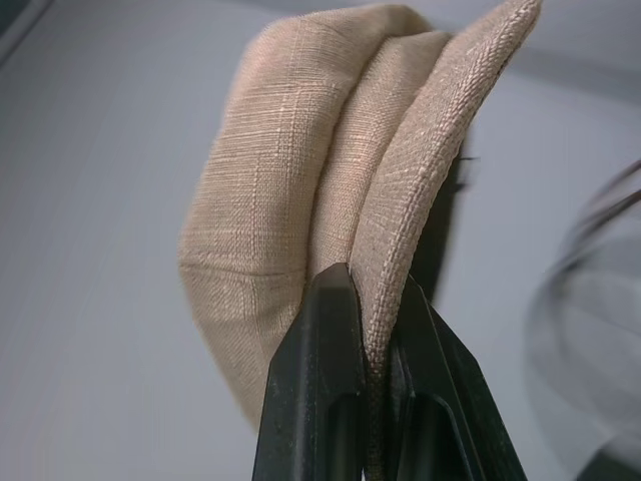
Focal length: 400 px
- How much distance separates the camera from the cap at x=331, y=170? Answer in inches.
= 4.5
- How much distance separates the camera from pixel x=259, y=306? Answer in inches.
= 4.1
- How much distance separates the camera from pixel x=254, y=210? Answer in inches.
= 4.1
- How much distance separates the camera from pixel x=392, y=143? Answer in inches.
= 3.9
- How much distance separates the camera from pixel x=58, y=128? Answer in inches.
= 34.4
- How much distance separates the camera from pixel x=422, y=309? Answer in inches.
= 2.8
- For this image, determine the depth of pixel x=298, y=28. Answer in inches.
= 4.6
